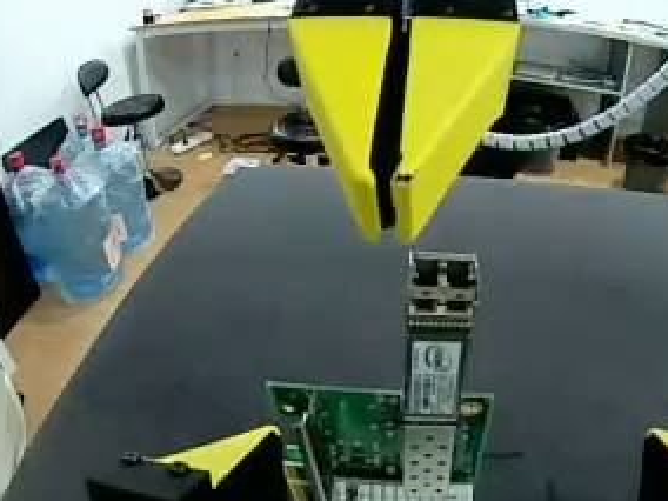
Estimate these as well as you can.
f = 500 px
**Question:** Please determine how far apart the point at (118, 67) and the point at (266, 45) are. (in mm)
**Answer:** Roughly 976 millimeters.

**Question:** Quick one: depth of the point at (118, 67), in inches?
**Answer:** Roughly 94.9 inches.

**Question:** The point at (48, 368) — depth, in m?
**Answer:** Roughly 1.379 meters.

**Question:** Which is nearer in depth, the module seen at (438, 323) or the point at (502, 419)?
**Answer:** The module seen at (438, 323).

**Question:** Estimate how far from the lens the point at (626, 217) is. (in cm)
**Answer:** Roughly 48.0 centimeters.

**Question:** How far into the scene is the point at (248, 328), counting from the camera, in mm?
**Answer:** Roughly 380 millimeters.

